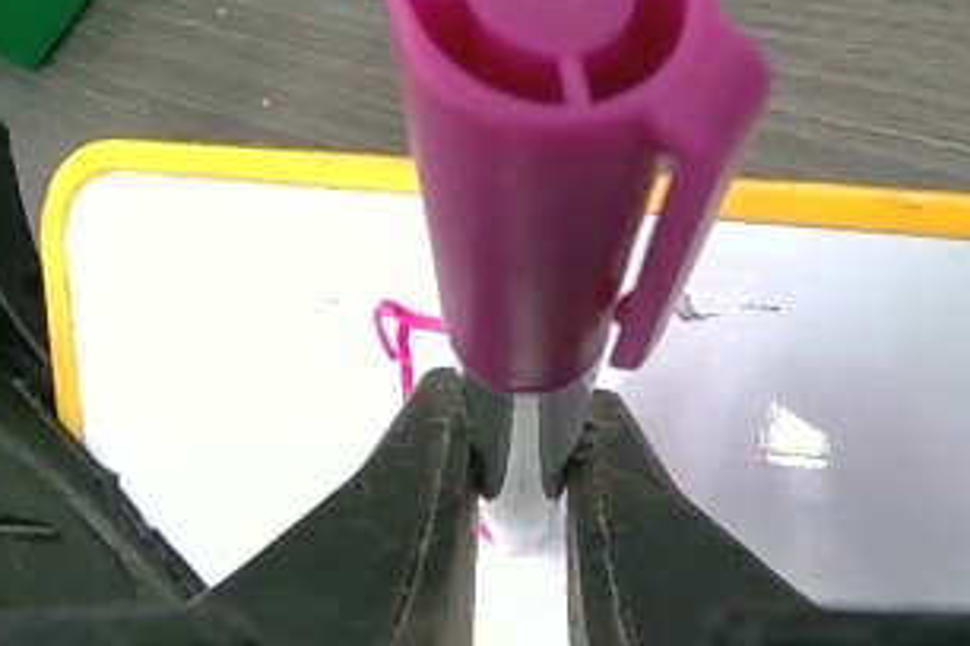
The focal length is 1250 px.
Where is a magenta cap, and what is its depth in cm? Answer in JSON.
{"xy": [565, 45], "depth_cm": 5.6}
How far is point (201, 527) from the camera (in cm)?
23.5
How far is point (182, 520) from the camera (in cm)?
23.6
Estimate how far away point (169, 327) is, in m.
0.227
